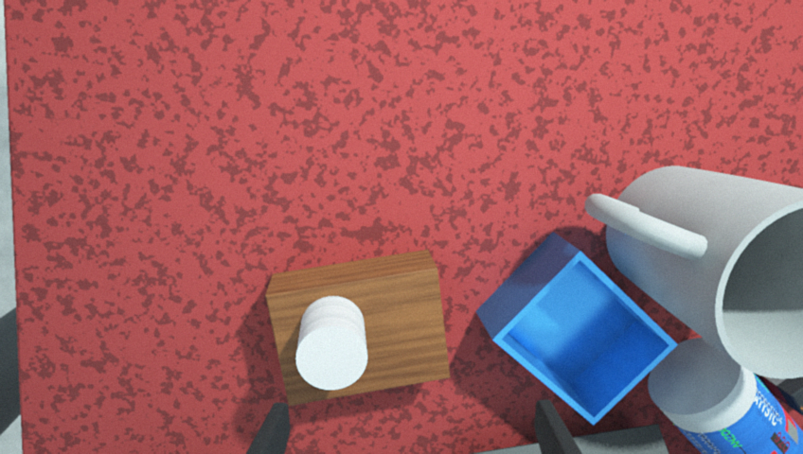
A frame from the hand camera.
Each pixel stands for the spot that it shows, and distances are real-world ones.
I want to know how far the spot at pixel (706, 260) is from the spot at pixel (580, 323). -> roughly 9.8 cm
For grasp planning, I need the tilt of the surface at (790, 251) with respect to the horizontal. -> roughly 88°
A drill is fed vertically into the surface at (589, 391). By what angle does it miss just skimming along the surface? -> roughly 0°
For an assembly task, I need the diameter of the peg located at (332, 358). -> roughly 2.8 cm
